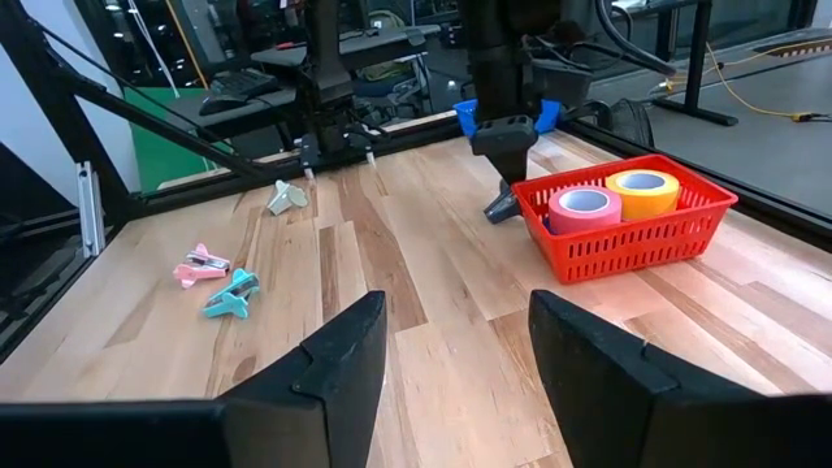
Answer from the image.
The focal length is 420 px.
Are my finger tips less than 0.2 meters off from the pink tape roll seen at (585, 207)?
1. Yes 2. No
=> 2.
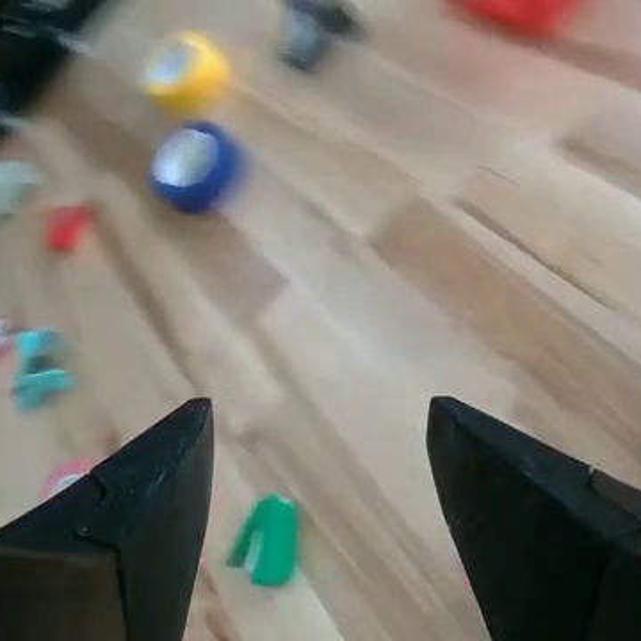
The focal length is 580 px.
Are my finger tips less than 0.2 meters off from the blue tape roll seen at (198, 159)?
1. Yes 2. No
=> 2.
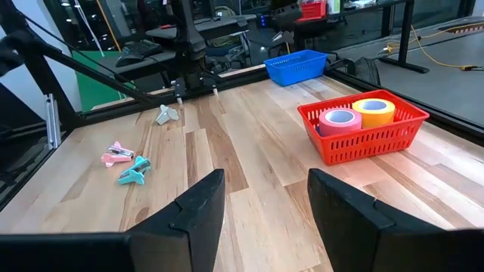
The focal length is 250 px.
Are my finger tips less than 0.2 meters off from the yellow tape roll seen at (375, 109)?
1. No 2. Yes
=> 1.
